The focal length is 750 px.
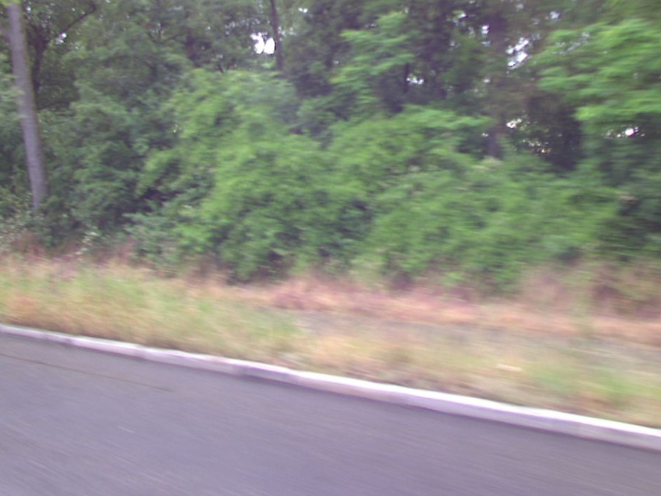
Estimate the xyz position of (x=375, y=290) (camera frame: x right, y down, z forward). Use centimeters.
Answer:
(78, 71, 1315)

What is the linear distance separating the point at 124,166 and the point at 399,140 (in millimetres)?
8439

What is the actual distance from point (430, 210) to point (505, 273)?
1822 millimetres

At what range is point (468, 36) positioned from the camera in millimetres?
20552

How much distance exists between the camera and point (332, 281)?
1358cm

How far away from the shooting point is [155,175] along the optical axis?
57.5 feet

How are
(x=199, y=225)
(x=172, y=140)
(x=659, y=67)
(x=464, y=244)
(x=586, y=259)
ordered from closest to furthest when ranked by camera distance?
(x=586, y=259) < (x=464, y=244) < (x=659, y=67) < (x=199, y=225) < (x=172, y=140)

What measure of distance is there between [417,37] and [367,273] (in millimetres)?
7920

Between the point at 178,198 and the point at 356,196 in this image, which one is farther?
the point at 178,198

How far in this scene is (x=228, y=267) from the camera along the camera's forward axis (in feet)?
48.5

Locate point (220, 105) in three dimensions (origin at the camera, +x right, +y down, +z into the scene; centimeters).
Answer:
(-249, -314, 1661)

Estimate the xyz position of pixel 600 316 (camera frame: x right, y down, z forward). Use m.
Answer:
(3.87, 0.93, 10.95)

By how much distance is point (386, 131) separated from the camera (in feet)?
51.6

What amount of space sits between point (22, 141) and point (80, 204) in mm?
6878

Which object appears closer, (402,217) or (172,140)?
(402,217)

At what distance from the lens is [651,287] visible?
36.3 ft

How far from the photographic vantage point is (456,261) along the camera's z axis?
507 inches

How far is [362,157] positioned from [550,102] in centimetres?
509

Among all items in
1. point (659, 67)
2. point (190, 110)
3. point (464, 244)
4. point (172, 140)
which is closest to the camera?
point (464, 244)

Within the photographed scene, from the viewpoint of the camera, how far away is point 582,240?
11.3 m

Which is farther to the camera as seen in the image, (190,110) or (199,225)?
(190,110)

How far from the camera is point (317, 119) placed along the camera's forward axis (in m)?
18.7

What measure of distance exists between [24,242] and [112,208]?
3.73m
